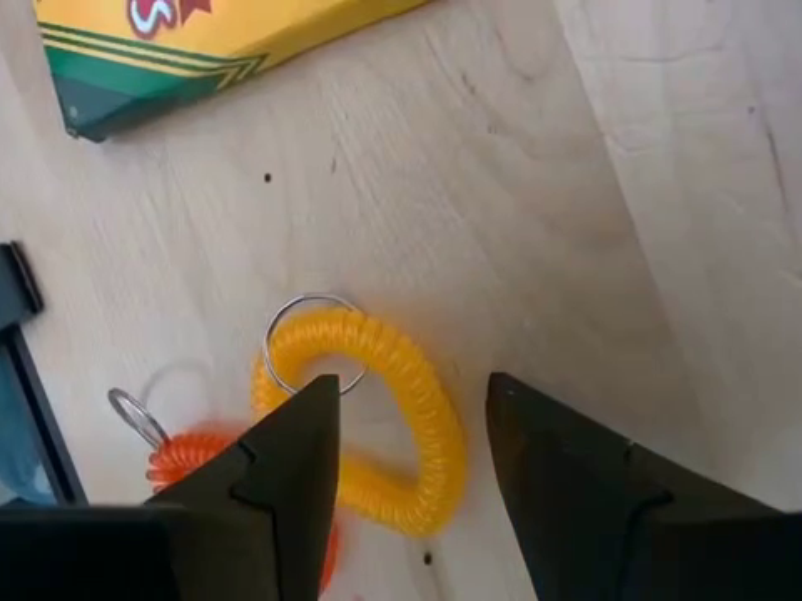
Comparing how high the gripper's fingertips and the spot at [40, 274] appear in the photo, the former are lower.
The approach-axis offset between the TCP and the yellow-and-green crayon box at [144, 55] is 3.1 centimetres.
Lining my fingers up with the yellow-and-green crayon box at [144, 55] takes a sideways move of 5.7 centimetres to the left.
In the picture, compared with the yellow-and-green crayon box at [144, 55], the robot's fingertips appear lower.
